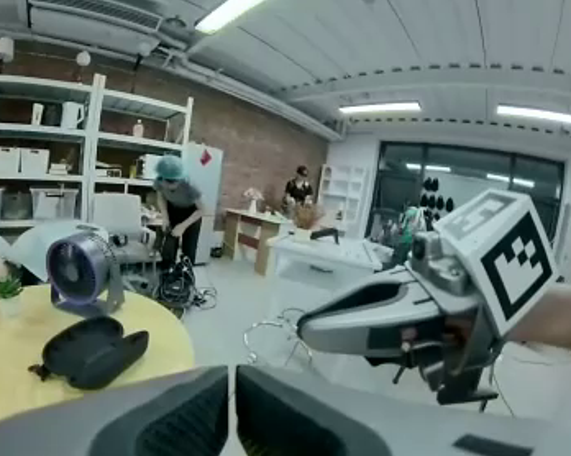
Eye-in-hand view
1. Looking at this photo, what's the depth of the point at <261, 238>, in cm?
The point at <261, 238> sits about 319.2 cm away.
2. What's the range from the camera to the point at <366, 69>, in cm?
304.3 cm or so.
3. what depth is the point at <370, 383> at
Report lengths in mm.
About 1420 mm from the camera.
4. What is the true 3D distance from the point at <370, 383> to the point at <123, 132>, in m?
Estimated: 3.390 m.
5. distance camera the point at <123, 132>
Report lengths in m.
Depth: 2.432 m.
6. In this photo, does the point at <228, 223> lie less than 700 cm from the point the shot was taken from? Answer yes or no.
Yes
